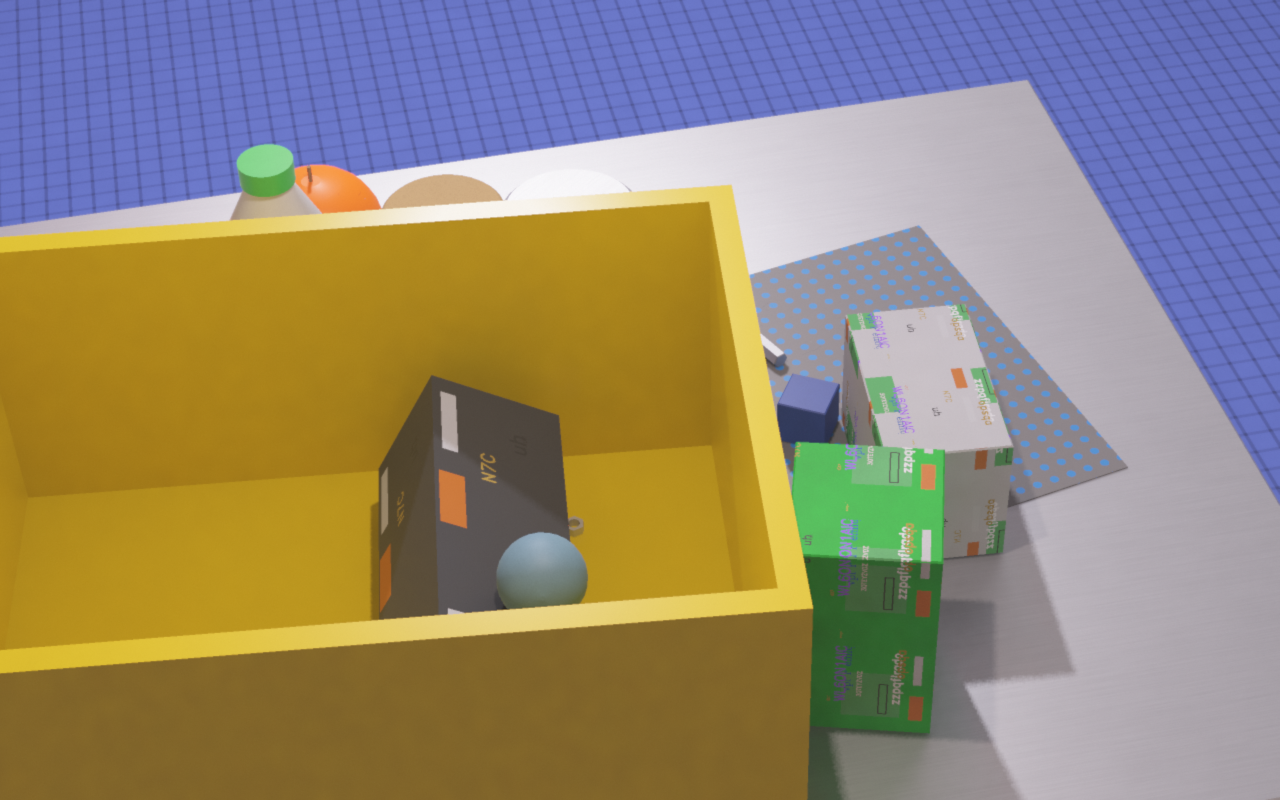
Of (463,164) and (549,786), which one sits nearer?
(549,786)

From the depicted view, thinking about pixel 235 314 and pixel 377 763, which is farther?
pixel 235 314

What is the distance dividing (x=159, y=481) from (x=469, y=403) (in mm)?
198

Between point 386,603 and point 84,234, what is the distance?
241mm

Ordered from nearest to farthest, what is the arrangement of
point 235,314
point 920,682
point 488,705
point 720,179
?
1. point 488,705
2. point 920,682
3. point 235,314
4. point 720,179

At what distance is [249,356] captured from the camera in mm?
1267

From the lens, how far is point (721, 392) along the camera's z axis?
124.0 cm

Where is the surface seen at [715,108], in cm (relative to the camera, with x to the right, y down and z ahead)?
(8.8, -33.9, 281.9)

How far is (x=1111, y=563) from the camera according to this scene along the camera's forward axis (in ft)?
4.151

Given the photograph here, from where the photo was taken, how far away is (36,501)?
1317mm

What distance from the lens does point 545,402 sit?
1.306m

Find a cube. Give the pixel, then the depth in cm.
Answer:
[808,410], 132.0 cm

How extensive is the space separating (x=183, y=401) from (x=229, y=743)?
0.295 m

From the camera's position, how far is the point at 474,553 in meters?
1.155

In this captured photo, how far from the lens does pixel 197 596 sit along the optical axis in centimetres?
125.9

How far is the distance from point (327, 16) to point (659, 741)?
206.7 cm

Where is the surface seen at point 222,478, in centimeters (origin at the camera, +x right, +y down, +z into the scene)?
(-22.8, 4.3, 132.2)

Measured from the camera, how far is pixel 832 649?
45.21 inches
